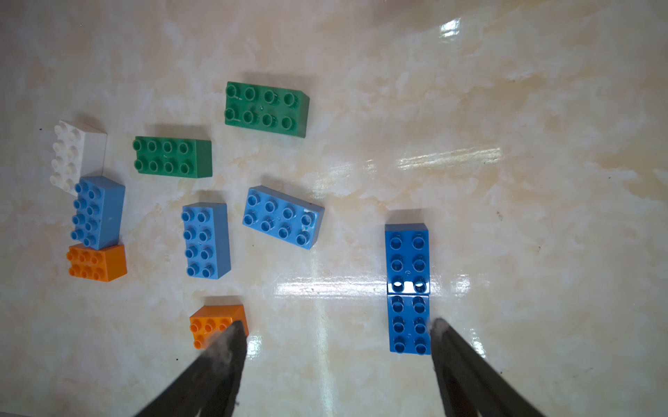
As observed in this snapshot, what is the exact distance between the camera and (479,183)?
7.07 inches

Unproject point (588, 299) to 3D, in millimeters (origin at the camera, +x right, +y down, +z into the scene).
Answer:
(190, 68, 175)

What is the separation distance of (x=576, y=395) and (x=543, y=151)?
0.603 feet

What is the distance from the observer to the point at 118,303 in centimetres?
27.1

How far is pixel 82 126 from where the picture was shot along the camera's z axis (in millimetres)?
233

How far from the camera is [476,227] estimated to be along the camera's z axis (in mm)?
184

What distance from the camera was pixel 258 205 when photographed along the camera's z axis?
199mm

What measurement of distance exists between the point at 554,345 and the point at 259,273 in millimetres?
253

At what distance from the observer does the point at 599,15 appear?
0.501ft

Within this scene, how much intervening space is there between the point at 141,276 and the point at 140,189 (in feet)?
0.30

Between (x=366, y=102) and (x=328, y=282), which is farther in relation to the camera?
(x=328, y=282)

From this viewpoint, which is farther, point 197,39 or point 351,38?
point 197,39

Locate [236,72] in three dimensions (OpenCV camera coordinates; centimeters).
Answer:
(-8.7, -10.7, 20.6)

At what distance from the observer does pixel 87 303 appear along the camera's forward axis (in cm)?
28.1

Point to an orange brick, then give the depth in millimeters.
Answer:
(213, 320), 225 millimeters

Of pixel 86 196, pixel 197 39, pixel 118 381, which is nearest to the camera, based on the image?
pixel 197 39

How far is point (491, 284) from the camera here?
187 mm

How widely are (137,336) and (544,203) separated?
0.42 m
